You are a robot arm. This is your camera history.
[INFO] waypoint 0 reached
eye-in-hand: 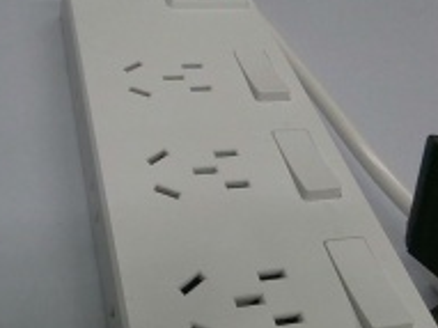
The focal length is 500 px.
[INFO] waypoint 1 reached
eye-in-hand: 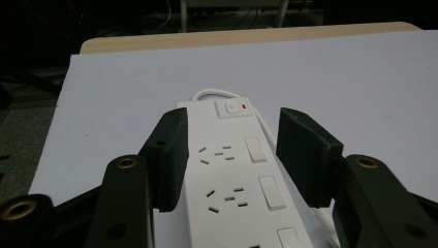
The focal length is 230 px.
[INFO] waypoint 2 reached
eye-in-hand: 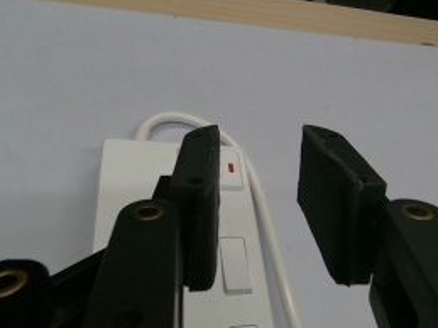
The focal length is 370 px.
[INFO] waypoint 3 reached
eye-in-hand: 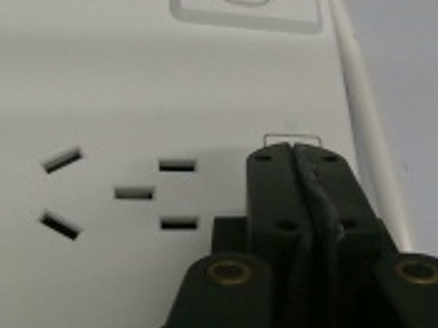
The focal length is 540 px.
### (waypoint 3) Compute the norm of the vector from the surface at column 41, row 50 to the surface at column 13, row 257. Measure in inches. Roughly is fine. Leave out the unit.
2

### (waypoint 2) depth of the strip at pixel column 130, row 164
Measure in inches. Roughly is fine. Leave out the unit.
8

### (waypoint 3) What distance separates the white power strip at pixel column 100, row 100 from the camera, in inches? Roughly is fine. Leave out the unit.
5

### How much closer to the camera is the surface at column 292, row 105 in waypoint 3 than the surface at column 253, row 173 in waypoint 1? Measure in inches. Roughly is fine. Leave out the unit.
3

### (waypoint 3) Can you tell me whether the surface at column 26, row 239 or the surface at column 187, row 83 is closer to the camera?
surface at column 26, row 239

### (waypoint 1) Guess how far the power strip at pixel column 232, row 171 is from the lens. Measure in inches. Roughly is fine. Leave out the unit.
8

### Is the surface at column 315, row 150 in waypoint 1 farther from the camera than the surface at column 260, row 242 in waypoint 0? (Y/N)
N.

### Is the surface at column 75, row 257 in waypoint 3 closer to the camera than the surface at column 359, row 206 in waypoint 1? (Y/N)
N.

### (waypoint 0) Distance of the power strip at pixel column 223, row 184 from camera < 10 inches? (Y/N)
Y.

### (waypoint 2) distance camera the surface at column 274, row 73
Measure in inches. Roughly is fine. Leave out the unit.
13

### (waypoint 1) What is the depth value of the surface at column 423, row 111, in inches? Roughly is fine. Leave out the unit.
12

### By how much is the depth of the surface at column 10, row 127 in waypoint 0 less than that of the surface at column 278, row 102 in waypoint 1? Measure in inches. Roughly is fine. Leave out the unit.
5

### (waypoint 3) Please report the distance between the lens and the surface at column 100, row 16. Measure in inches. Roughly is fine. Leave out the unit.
5

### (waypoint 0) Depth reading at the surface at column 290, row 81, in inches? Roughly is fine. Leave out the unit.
8

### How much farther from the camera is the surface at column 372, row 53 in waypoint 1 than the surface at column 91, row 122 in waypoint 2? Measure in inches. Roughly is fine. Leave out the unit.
7

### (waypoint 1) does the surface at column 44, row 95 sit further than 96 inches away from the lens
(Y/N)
N.

